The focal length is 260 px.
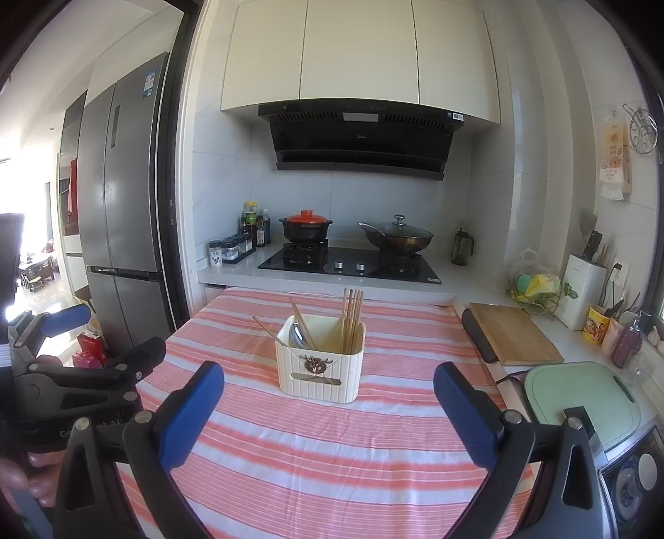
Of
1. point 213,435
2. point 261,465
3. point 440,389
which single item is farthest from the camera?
point 213,435

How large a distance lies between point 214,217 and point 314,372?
3.033ft

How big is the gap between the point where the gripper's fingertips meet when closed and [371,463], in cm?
33.1

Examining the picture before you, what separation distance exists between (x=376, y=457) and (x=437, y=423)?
0.465ft

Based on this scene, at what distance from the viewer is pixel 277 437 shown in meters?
0.38

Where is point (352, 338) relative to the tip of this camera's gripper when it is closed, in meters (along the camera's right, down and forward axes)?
(0.051, 0.071, 0.387)

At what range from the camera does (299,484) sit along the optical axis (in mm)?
295

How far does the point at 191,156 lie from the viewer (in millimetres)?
797

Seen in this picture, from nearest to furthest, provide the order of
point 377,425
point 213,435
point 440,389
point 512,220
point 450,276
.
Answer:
1. point 440,389
2. point 213,435
3. point 377,425
4. point 512,220
5. point 450,276

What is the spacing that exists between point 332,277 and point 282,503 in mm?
787

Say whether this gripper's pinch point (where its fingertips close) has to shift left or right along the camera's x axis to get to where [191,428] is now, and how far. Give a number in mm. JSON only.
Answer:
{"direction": "left", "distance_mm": 55}

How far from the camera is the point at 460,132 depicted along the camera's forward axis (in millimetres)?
1049

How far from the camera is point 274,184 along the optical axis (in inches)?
53.54

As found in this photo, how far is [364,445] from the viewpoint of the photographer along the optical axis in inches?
14.62

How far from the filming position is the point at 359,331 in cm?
51.6

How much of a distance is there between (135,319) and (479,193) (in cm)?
192.4

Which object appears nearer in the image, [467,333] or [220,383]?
[220,383]

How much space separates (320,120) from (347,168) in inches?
11.73

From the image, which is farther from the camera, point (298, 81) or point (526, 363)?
point (298, 81)

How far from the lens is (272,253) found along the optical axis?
124.7 centimetres

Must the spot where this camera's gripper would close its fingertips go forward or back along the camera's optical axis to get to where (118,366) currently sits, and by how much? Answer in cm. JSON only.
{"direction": "back", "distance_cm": 2.9}

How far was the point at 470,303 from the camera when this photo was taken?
73.4 centimetres

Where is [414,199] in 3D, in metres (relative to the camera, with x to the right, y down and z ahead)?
(0.475, -0.476, 1.282)

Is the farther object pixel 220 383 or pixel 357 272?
pixel 357 272

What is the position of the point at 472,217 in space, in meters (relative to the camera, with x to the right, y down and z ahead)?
(0.772, -0.368, 1.171)

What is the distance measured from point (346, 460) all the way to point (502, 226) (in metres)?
1.01

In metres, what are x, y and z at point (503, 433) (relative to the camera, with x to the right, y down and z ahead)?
(0.061, 0.051, 0.062)
